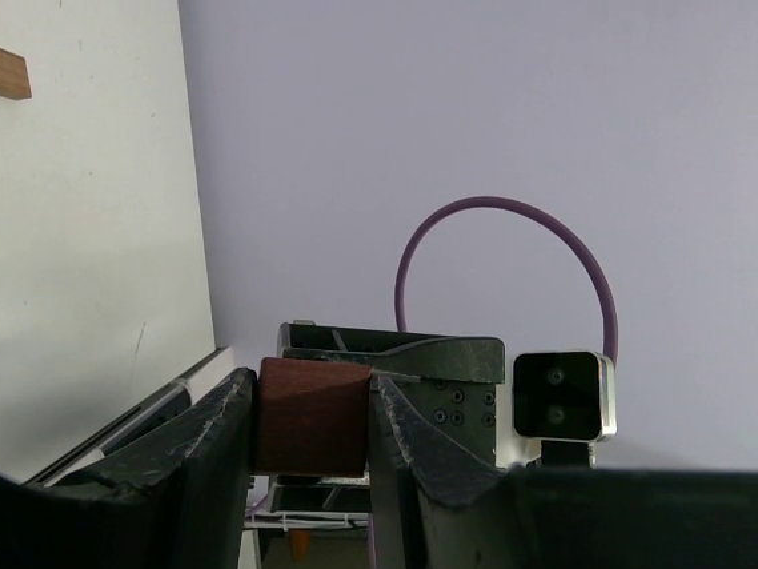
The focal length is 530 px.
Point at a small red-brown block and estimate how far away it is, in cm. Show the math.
Position in the image: (312, 420)
Edge pixels: (309, 474), (316, 361)
Size in the image = sqrt((316 - 309)^2 + (474 - 361)^2) = 113 px
Actual size: about 3.1 cm
Distance from the camera = focal length * actual size / size in the image = 530 * 3.1 / 113 = 14.5 cm
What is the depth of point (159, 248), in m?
0.65
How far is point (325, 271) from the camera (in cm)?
82.7
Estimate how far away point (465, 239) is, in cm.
78.6
